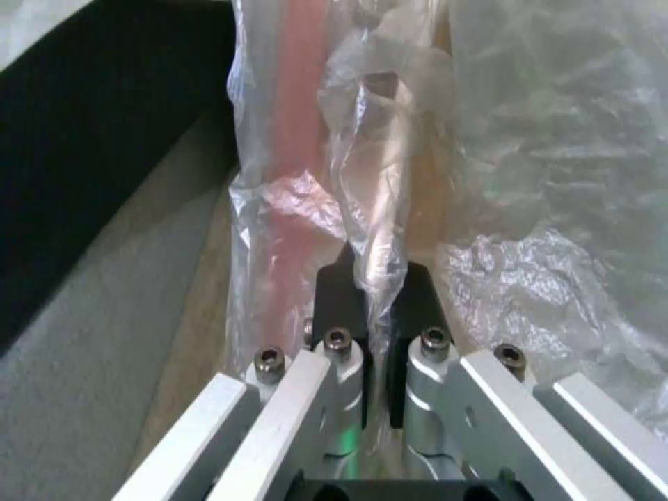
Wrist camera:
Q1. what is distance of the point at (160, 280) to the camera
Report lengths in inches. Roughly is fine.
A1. 17 in

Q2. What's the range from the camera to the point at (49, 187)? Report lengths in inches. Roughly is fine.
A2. 10 in

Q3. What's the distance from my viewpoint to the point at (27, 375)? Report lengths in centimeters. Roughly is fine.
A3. 26 cm

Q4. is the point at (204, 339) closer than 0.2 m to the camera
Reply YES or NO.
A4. NO

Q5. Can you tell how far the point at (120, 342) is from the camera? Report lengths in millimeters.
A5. 356 mm

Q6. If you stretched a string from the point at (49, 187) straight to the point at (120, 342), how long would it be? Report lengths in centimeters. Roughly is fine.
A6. 15 cm

